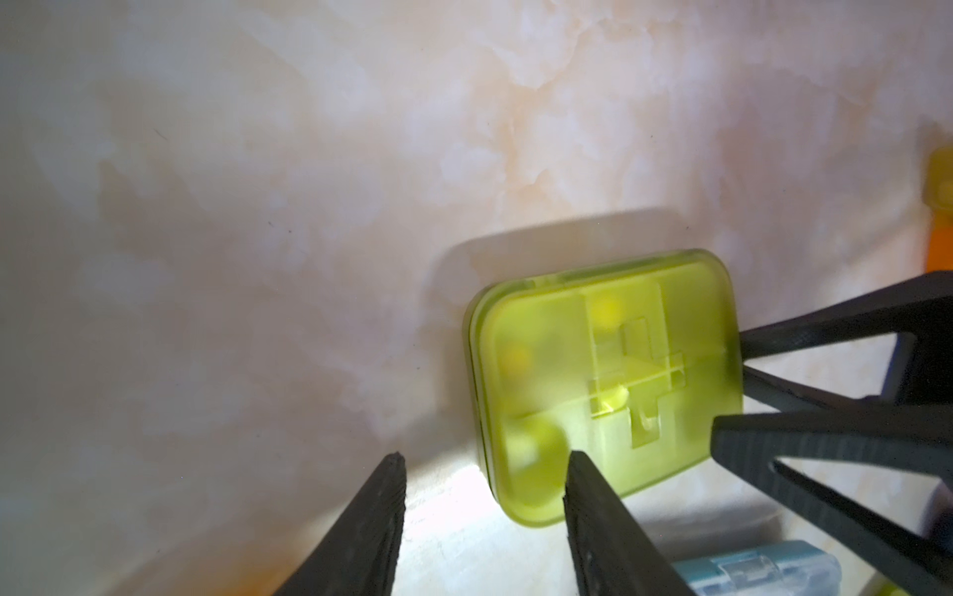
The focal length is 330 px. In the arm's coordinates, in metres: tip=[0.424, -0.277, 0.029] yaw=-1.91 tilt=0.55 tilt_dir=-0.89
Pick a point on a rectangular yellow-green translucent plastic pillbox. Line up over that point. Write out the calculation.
Rectangular yellow-green translucent plastic pillbox: at (603, 352)
Going straight down, the gripper lands at: (462, 453)
Gap right in the picture ≈ 0.042 m
Gap up in the picture ≈ 0.032 m
Picture right, in the arm's axes = (cos(yaw), sin(yaw)) = (cos(-1.91), sin(-1.91)) = (-0.333, -0.943)
Picture up, in the arm's axes = (-sin(yaw), cos(yaw)) = (0.943, -0.333)
Move = gap right × picture right + gap up × picture up = 0.042 × (-0.333, -0.943) + 0.032 × (0.943, -0.333) = (0.016, -0.050) m
New position = tip + move = (0.424, -0.277) + (0.016, -0.050) = (0.440, -0.327) m
Length of the move = √(0.016² + (-0.050)²) = 0.052 m
Lined up before moving (within 0.02 m)? 0.052 ≥ 0.02, so no
